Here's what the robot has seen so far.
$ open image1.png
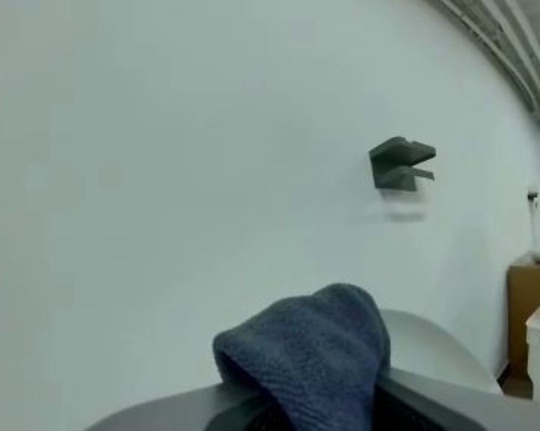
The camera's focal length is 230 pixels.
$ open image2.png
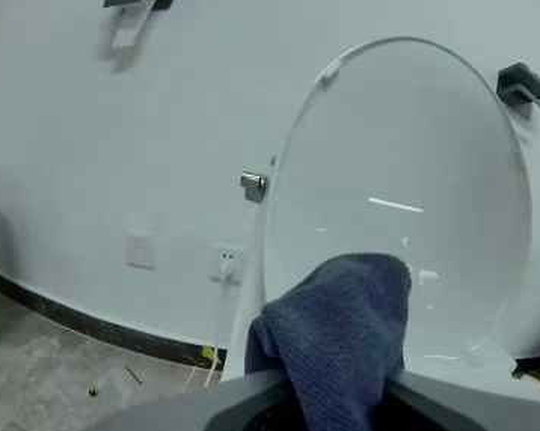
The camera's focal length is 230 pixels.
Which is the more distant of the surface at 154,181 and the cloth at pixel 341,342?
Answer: surface at 154,181
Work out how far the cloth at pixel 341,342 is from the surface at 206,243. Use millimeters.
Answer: 549
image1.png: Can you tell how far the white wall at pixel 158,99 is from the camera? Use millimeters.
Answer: 415
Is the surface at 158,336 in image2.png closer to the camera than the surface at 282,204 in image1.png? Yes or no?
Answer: No.
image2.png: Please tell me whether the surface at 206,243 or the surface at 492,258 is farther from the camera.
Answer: surface at 206,243
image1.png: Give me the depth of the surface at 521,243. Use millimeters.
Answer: 829
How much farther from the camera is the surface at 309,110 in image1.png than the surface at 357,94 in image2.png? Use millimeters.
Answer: 283
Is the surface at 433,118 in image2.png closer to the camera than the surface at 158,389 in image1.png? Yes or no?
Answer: Yes.
